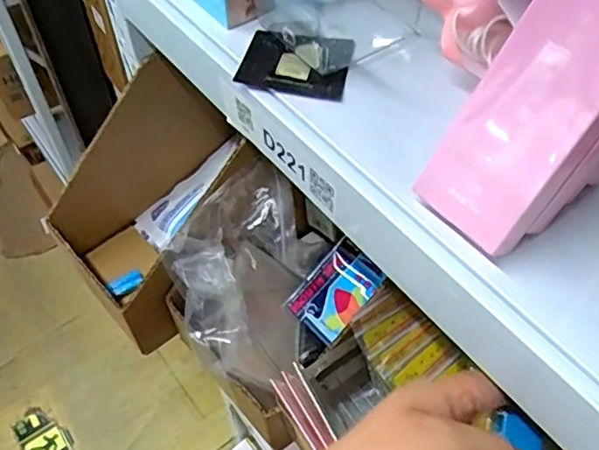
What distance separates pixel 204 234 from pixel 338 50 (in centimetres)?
19.8

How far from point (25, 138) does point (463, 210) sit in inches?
89.37

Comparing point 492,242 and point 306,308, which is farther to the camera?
point 306,308

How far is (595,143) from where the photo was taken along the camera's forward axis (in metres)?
0.265

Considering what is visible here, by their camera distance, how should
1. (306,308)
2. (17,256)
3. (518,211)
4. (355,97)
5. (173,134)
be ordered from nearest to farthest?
(518,211)
(355,97)
(306,308)
(173,134)
(17,256)

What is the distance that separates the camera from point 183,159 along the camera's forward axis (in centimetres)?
67.1

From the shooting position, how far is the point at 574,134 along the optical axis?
10.04 inches

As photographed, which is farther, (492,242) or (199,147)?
(199,147)

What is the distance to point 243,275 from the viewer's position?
53.5cm

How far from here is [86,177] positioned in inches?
23.00

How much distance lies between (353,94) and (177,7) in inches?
6.51

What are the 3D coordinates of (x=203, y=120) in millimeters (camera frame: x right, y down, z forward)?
(-107, -117, 653)

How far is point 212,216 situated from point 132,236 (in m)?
0.217

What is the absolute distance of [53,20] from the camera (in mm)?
1224

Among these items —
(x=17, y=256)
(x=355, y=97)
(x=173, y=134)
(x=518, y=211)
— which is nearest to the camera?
(x=518, y=211)

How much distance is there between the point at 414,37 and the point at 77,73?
1.125m

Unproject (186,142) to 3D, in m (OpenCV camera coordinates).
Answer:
(-0.127, -0.093, 0.658)

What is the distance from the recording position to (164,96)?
0.594 metres

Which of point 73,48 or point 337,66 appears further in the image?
point 73,48

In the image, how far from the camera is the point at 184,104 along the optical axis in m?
0.619

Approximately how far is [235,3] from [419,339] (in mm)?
276

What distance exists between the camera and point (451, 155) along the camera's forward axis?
0.290 metres

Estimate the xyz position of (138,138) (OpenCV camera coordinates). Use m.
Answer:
(-0.166, -0.089, 0.604)
